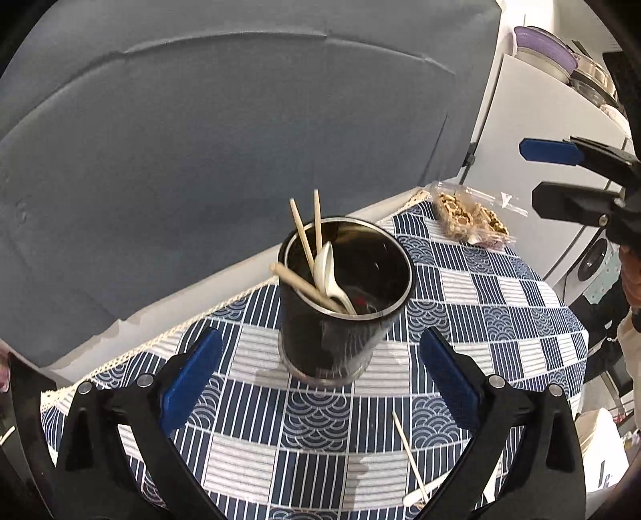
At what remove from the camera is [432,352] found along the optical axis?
0.318 ft

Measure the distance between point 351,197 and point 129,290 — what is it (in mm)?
387

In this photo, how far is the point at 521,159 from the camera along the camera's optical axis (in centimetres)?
52.3

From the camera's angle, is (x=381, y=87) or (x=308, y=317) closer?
(x=308, y=317)

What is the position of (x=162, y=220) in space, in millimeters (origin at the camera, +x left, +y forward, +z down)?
(176, 232, -45)

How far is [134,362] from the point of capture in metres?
0.24

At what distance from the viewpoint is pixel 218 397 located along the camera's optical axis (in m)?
0.23

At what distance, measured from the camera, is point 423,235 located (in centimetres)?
45.5

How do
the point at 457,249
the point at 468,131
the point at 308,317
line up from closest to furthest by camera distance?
the point at 308,317
the point at 457,249
the point at 468,131

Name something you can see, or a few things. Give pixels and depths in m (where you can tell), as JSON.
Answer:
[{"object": "glossy white ceramic spoon", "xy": [327, 272], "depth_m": 0.182}, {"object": "dark cylindrical utensil holder", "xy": [328, 348], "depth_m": 0.180}, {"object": "clear crinkled snack packet", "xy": [467, 216]}]

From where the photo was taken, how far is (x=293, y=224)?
15.01 inches

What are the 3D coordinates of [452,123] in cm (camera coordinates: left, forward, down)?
(-32.0, 46.5, -33.1)

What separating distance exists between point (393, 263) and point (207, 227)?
221mm

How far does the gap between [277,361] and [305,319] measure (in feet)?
0.48

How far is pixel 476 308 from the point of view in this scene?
13.92 inches

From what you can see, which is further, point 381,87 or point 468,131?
point 468,131

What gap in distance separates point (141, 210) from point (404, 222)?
44.9 centimetres

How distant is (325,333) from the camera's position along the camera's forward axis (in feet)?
0.54
